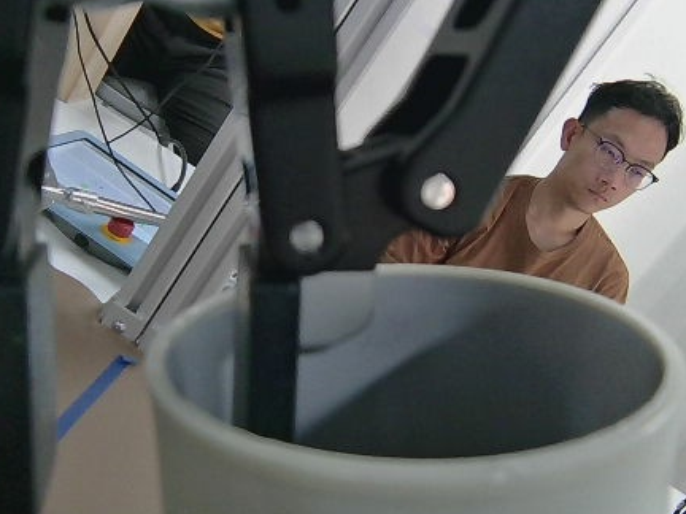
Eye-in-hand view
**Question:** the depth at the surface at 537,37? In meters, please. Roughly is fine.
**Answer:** The camera is 0.10 meters from the surface at 537,37.

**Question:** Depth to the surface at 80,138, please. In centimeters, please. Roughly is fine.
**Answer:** Somewhere near 101 centimeters.

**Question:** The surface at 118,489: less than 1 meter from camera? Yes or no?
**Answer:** Yes.

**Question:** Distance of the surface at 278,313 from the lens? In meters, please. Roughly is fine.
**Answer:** About 0.11 meters.

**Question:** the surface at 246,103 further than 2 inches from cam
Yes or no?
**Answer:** Yes.

